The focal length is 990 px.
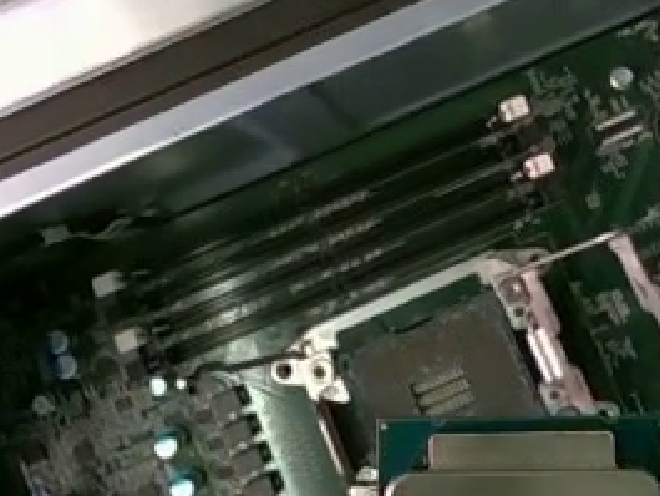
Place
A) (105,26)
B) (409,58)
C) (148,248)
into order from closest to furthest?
(409,58) < (148,248) < (105,26)

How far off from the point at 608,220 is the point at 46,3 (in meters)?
0.231

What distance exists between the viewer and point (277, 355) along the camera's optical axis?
34.6cm

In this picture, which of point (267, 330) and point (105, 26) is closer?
point (267, 330)

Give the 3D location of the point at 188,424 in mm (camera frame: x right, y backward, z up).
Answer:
(-47, -354, -59)

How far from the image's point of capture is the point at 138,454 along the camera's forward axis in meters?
0.356

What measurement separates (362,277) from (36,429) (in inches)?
4.90

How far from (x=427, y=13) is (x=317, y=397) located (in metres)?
0.179

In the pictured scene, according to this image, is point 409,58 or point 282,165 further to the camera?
point 282,165

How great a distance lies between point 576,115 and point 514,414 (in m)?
0.104

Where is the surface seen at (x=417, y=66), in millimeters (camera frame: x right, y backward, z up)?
(25, -274, 51)

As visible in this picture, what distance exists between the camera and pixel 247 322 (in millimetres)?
349

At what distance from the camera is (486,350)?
1.096ft

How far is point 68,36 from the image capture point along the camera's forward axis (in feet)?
1.275

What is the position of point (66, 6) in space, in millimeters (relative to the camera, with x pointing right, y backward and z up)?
(-102, -389, 94)

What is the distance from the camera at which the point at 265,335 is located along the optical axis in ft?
1.144

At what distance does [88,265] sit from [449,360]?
0.130 metres

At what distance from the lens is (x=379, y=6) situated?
0.639 feet

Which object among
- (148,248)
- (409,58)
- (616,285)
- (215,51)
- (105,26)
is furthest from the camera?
(105,26)

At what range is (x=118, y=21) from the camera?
385 millimetres

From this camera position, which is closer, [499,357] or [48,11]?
[499,357]

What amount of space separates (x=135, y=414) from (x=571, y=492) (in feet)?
0.770

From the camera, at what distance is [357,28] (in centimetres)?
19.5
